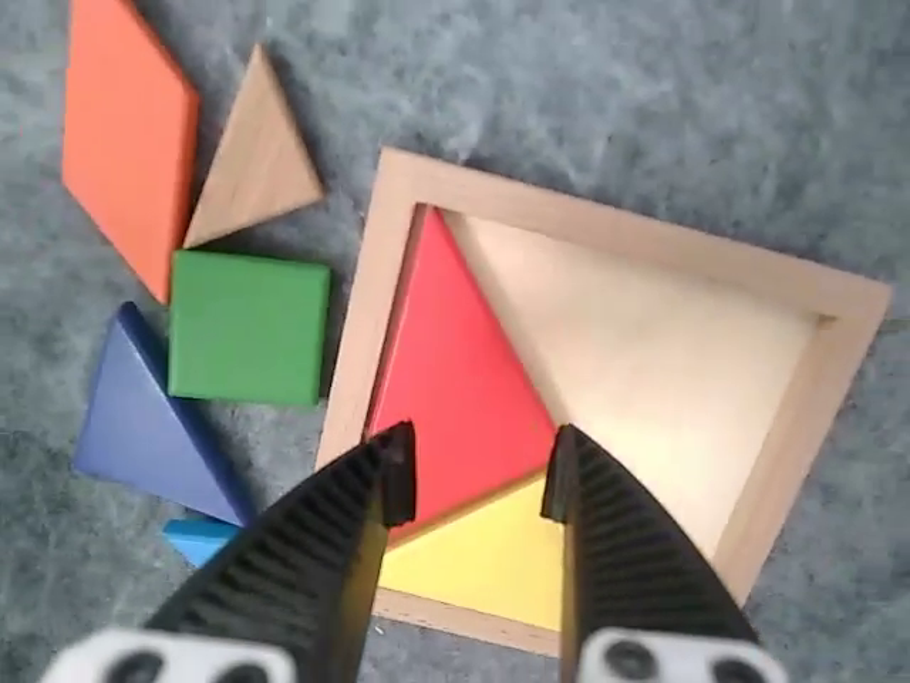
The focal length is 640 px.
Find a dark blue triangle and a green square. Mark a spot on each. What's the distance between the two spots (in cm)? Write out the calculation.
Dark blue triangle: pixel (144, 429), depth ≈ 16.7 cm
Green square: pixel (245, 325), depth ≈ 15.7 cm
Gap across the image ≈ 3.9 cm
Depth gap = 16.7 - 15.7 = 1.0 cm
Distance = √(gap across the image² + depth gap²) = √(3.9² + 1.0²) = 4.0 cm
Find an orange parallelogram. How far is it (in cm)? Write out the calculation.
Position in the image: (125, 135)
Opposite edges: (62, 147), (196, 153)
Span in the image = √((196 - 62)² + (153 - 147)²) = 134 px
Physical span ≈ 3.1 cm
Depth = focal length · physical span / span in the image = 640 · 3.1 / 134 = 14.8 cm
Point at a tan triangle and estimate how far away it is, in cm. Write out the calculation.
Position in the image: (253, 162)
Opposite edges: (219, 144), (319, 180)
Span in the image = √((319 - 219)² + (180 - 144)²) = 106 px
Physical span ≈ 2.3 cm
Depth = focal length · physical span / span in the image = 640 · 2.3 / 106 = 13.9 cm
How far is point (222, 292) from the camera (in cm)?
15.4
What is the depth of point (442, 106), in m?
0.151
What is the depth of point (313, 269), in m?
0.156
